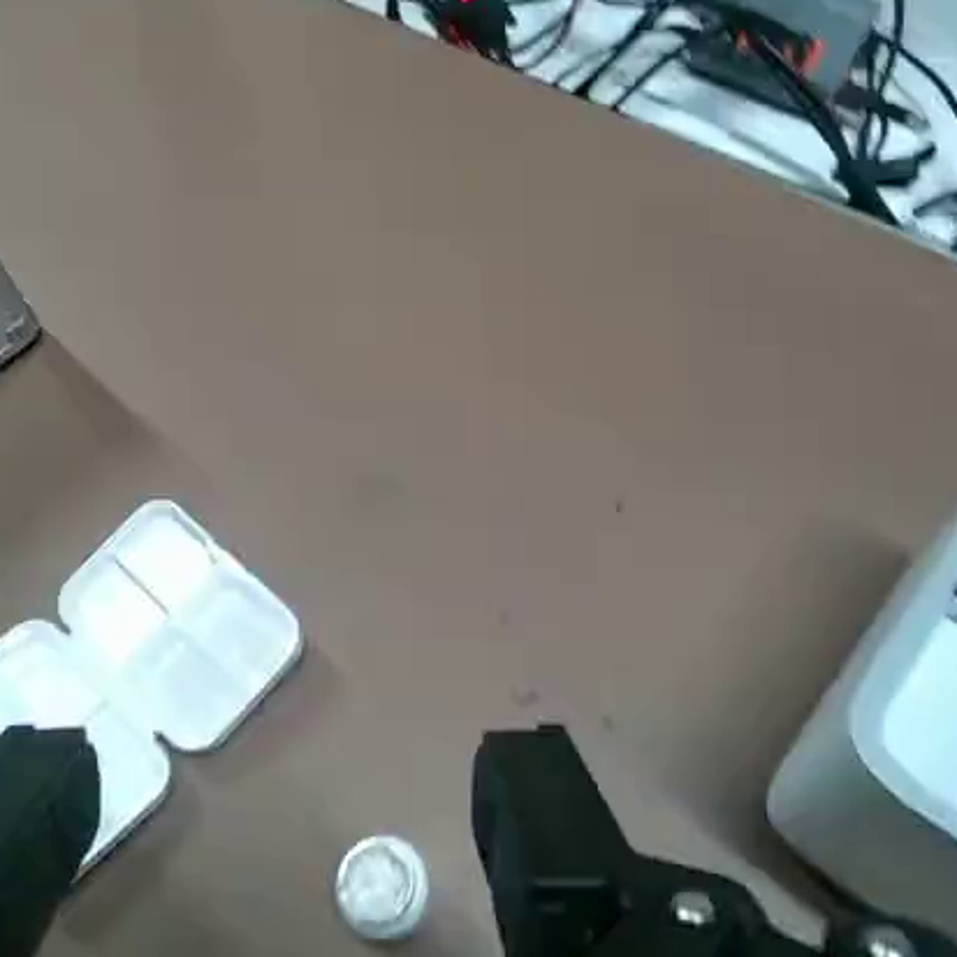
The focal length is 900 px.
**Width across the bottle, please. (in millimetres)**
33 mm.

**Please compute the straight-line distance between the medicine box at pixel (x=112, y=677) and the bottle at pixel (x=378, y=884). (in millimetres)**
155 mm.

